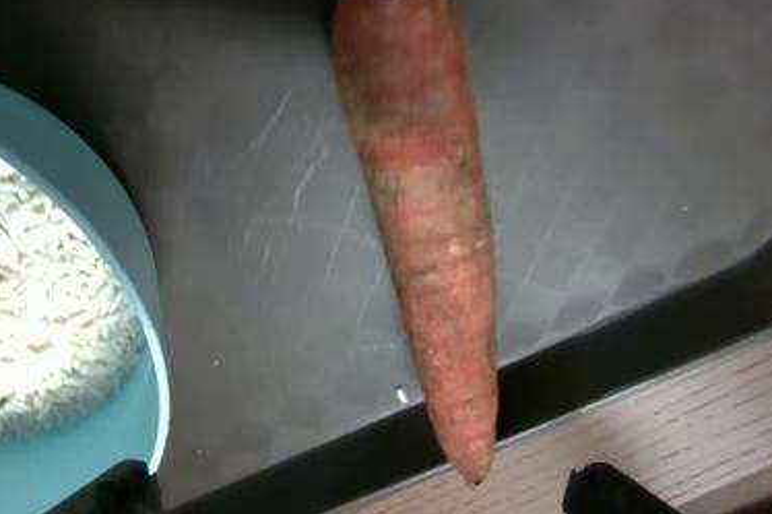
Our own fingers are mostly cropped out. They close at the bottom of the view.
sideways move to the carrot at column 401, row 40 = Right by 0.8 cm.
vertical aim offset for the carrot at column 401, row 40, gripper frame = Up by 5.5 cm.
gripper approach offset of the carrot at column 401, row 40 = 5.3 cm.
